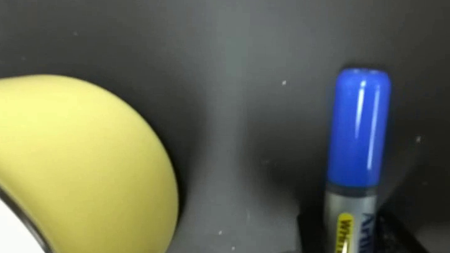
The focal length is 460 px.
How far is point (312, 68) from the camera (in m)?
0.153
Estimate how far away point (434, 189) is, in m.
0.163
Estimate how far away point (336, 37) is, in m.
0.149
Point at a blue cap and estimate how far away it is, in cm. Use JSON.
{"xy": [363, 84], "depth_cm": 14.1}
